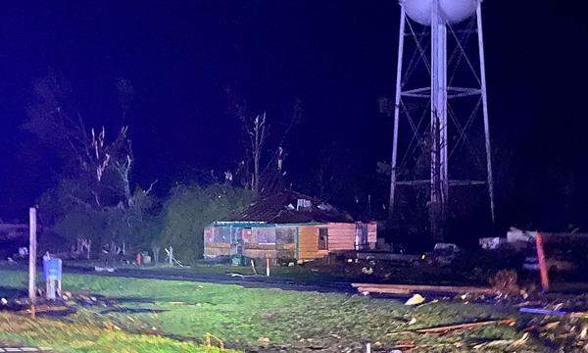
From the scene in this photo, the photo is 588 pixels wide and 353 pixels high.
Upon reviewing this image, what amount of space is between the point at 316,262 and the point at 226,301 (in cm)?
1731

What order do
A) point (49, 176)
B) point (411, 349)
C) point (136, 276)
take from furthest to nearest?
point (49, 176), point (136, 276), point (411, 349)

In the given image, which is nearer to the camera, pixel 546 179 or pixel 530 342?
pixel 530 342

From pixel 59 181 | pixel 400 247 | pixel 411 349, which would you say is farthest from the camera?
pixel 59 181

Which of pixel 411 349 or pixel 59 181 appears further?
pixel 59 181

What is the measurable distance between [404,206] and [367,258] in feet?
24.2

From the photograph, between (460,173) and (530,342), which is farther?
(460,173)

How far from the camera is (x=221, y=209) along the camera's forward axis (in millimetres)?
50281

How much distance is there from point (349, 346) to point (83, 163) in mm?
48765

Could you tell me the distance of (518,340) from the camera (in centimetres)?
1538

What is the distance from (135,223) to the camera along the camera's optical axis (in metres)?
53.8

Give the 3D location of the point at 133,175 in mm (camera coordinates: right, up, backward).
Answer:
(-14326, 131, -73250)

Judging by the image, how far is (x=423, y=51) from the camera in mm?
40375

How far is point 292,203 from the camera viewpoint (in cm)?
4694

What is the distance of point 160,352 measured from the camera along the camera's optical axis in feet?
47.1

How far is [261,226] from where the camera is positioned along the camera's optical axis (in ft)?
150

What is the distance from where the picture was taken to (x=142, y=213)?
54.2 m

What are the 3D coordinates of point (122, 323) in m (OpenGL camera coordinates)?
(-4.25, -3.62, -20.23)

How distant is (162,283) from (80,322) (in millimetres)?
11923

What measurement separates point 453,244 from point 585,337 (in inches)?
966

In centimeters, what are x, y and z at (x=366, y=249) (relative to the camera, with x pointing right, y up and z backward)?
(407, -413, -4634)

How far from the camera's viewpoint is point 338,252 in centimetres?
4316

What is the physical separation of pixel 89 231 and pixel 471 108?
30.2 m
